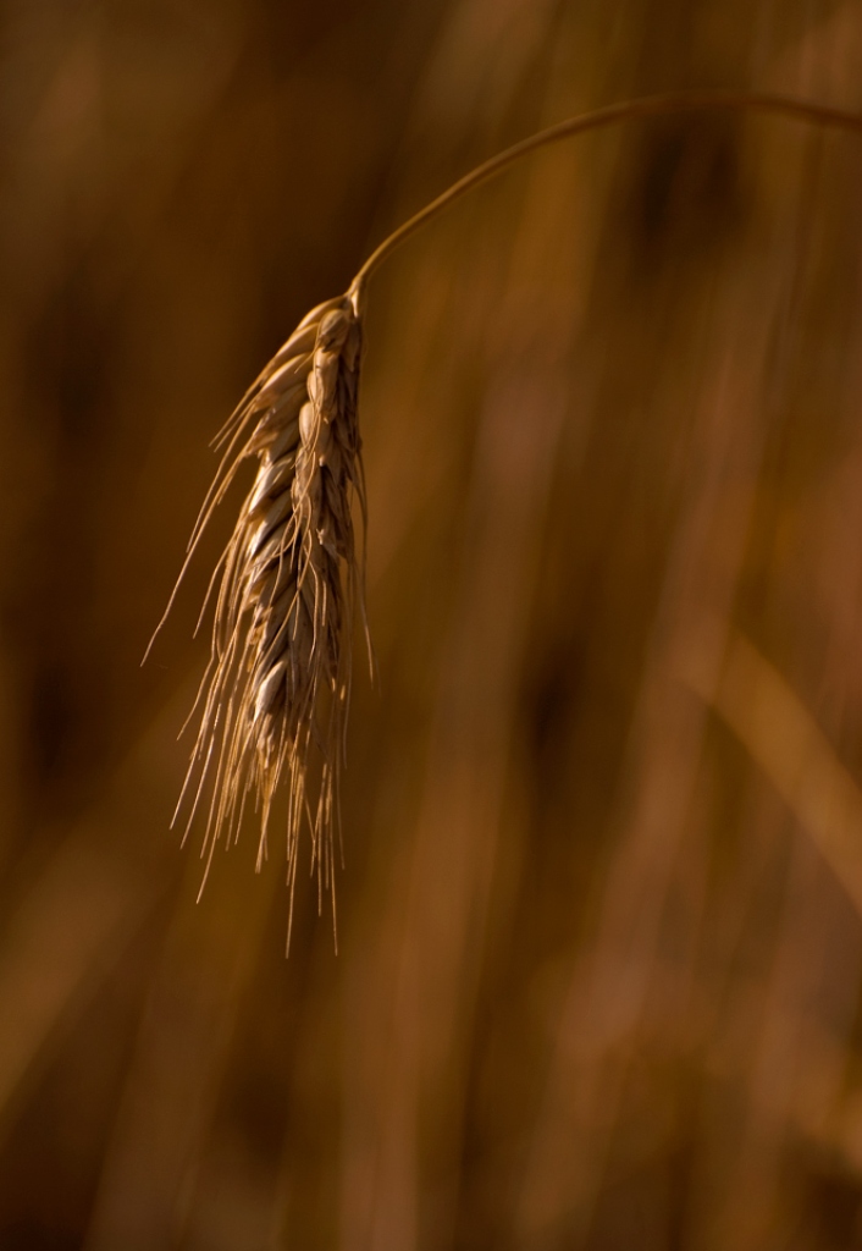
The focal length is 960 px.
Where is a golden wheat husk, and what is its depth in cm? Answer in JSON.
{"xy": [313, 541], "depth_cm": 15.1}
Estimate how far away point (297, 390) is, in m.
0.16
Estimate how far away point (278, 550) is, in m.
0.16
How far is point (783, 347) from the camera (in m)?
0.22
